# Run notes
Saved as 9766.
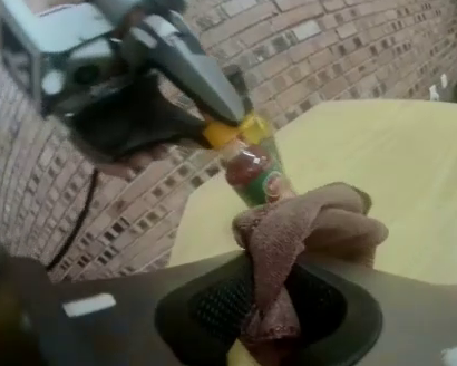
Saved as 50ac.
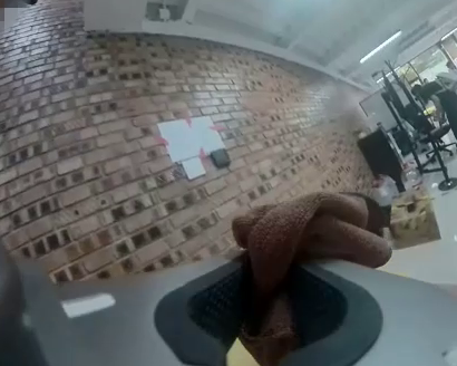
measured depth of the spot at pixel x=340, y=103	215.3 centimetres
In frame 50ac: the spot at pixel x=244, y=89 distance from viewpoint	115.7 centimetres
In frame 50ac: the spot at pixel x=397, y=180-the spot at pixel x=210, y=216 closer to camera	the spot at pixel x=210, y=216
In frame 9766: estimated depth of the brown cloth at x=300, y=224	7.9 centimetres
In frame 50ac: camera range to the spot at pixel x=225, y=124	97.8 centimetres
